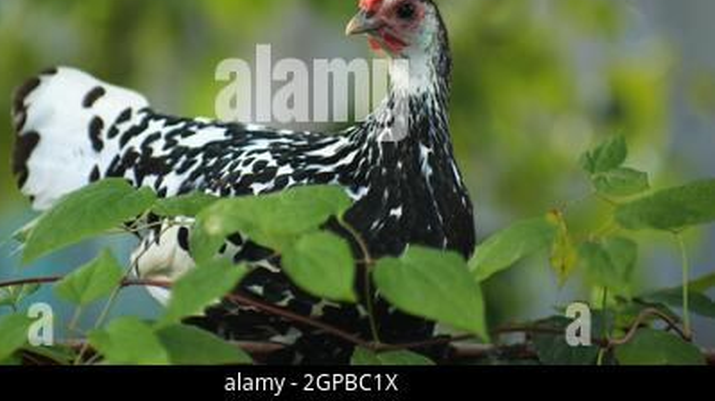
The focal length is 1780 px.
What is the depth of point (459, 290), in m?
1.219
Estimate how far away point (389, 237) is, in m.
1.515
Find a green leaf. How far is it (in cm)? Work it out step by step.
Pixel: (266, 217)
Opposite edges: (190, 237), (350, 199)
Size in the image = √((350 − 190)² + (237 − 199)²) = 164 px
Real size ≈ 11.5 cm
Distance from the camera = focal length × real size / size in the image = 1780 × 11.5 / 164 = 124.8 cm
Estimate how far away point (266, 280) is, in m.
1.491
